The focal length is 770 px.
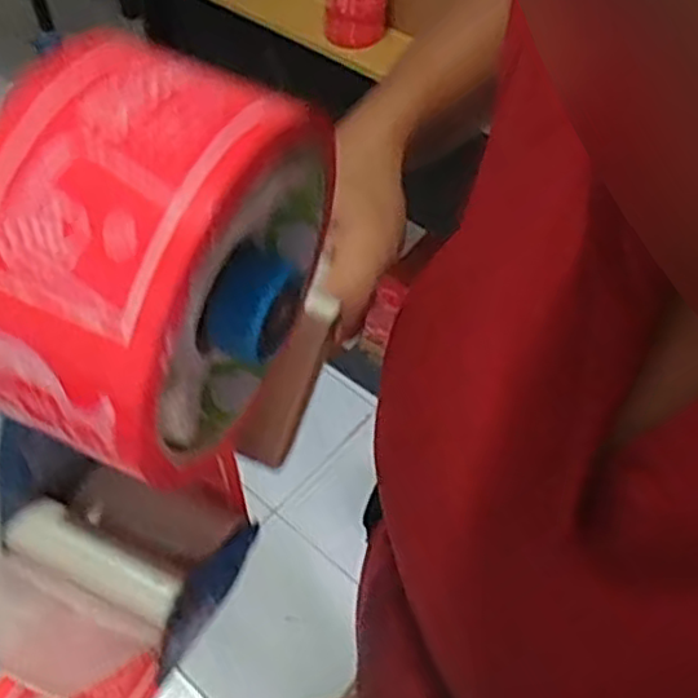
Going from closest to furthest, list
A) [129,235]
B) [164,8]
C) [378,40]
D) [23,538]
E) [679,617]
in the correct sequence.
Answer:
[129,235] → [679,617] → [23,538] → [378,40] → [164,8]

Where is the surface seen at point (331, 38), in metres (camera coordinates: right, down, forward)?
(-0.023, -0.408, 0.994)

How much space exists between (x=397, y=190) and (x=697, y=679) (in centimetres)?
21.7

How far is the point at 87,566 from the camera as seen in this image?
21.9cm

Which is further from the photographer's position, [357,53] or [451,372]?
[357,53]

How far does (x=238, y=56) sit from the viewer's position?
3.485 ft

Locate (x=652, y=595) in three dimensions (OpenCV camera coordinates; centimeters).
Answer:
(7.9, 6.4, 20.1)

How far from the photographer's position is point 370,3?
965mm

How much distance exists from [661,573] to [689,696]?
3.2 cm

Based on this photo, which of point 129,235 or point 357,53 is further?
point 357,53

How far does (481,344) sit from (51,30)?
7.742ft

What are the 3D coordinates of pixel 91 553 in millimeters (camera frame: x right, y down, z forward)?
(-73, 58, 219)

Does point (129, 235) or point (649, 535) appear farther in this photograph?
point (649, 535)

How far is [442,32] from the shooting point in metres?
0.41

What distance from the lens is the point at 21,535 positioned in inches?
8.67

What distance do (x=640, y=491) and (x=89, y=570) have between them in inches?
6.01

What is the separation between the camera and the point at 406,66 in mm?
386

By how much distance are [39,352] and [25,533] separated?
0.10m

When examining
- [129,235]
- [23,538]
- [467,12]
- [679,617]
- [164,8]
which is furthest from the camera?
[164,8]

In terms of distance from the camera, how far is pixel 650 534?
201mm

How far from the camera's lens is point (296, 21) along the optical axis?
3.425 ft

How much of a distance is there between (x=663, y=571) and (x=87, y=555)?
156mm

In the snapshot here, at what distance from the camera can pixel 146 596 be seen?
21.5 centimetres
